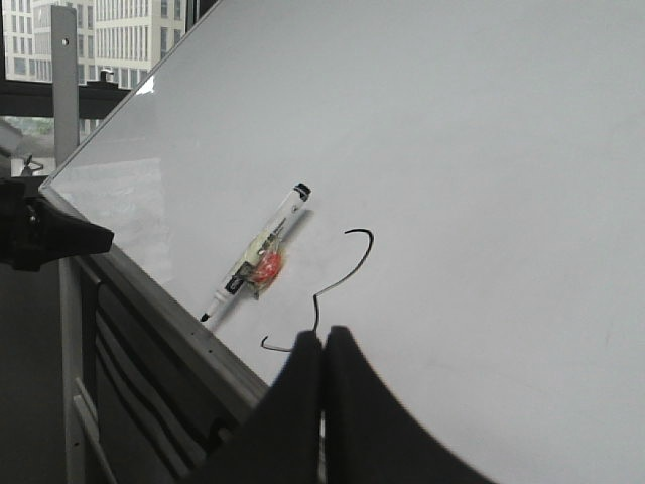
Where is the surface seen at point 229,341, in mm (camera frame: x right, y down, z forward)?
(-78, 88, 396)

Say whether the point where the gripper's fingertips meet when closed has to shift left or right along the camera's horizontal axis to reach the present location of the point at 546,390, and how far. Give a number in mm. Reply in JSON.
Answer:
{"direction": "right", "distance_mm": 112}

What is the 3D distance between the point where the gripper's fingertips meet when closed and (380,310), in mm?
223

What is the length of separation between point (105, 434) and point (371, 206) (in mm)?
709

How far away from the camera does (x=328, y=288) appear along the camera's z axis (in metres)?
0.372

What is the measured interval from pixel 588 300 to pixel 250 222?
30.1 centimetres

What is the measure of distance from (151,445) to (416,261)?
1.422 feet

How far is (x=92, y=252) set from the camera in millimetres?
463

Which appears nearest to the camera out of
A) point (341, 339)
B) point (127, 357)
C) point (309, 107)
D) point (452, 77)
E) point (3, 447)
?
point (341, 339)

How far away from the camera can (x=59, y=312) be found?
99.1cm

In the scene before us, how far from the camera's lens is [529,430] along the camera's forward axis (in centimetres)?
24.9

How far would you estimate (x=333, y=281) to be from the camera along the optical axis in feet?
1.227

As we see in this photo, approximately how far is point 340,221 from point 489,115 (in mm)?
143

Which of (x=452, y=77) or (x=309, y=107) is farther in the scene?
(x=309, y=107)

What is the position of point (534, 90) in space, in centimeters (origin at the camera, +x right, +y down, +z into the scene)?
(15.6, -10.6, 37.4)

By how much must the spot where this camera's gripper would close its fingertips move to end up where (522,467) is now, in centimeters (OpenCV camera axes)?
(9.4, 8.2, 12.4)

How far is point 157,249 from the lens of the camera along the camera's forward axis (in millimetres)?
541

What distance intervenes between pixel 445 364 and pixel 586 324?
0.078 metres

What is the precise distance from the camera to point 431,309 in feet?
1.035

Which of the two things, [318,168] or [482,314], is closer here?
[482,314]

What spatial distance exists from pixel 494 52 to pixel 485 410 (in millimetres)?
298

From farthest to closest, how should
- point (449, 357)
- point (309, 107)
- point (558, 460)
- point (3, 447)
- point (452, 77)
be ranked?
point (3, 447), point (309, 107), point (452, 77), point (449, 357), point (558, 460)

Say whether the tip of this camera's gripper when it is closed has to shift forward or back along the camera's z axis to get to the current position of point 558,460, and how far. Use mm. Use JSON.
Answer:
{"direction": "forward", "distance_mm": 118}

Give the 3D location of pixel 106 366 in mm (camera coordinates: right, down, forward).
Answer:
(-301, 185, 681)

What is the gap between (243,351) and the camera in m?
0.381

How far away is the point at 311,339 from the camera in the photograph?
0.106m

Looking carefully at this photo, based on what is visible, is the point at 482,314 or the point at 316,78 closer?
the point at 482,314
